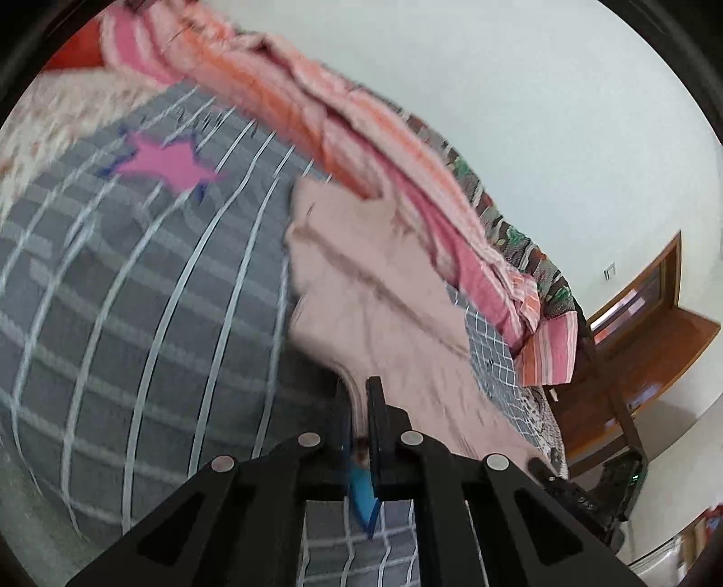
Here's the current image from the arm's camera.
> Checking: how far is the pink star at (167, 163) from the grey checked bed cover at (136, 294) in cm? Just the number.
18.5
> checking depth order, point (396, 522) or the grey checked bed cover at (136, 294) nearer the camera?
grey checked bed cover at (136, 294)
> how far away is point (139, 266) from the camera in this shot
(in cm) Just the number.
14.3
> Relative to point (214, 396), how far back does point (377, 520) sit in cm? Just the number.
4.4
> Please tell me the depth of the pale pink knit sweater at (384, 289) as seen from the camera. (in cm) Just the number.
37.7
